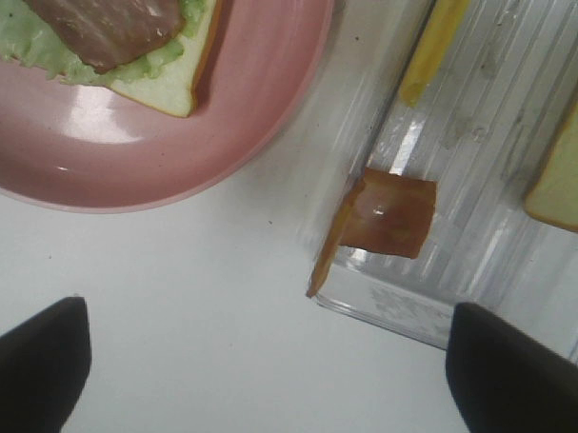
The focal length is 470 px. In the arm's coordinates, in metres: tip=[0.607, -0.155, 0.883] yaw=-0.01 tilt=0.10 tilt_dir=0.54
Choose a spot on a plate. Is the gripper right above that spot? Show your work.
Plate: at (77, 147)
Spot straight below the gripper: (246, 191)
Offset right in the image ~ -0.082 m
Offset up in the image ~ 0.024 m
Image right, in the arm's axes = (cos(yaw), sin(yaw)) = (cos(-0.01), sin(-0.01)) = (1.000, -0.010)
Image up, in the arm's axes = (-sin(yaw), cos(yaw)) = (0.010, 1.000)
Move = offset right * image right + offset up * image up = -0.082 * (1.000, -0.010) + 0.024 * (0.010, 1.000) = (-0.082, 0.025) m
Target = tip + move = (0.607, -0.155) + (-0.082, 0.025) = (0.525, -0.130) m
Length of the move = sqrt((-0.082)**2 + 0.025**2) = 0.086 m
Lined up (within 0.02 m)? 0.086 >= 0.02, so no
